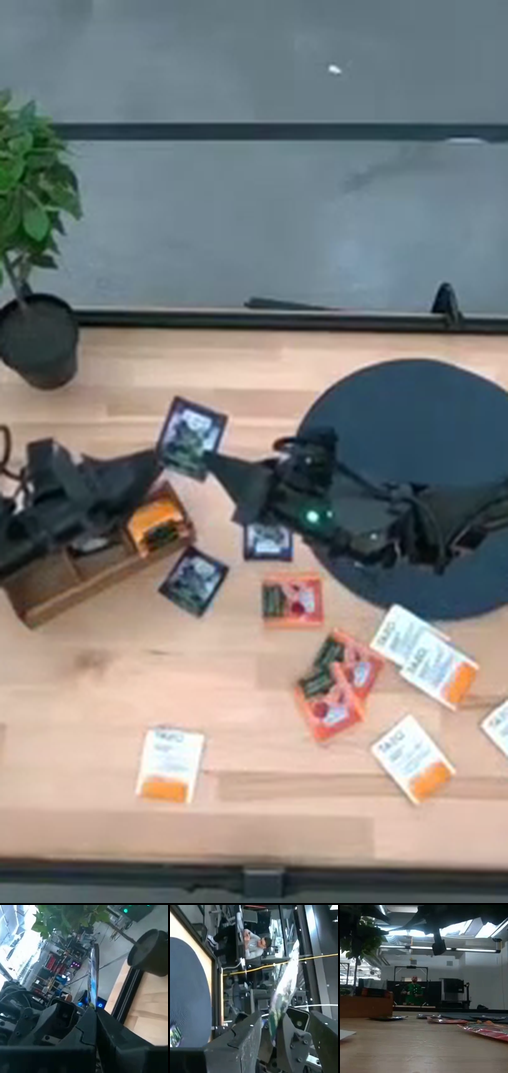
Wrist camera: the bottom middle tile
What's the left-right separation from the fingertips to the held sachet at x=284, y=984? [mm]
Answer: 6 mm to the right
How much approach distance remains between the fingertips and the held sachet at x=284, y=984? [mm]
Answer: 39 mm
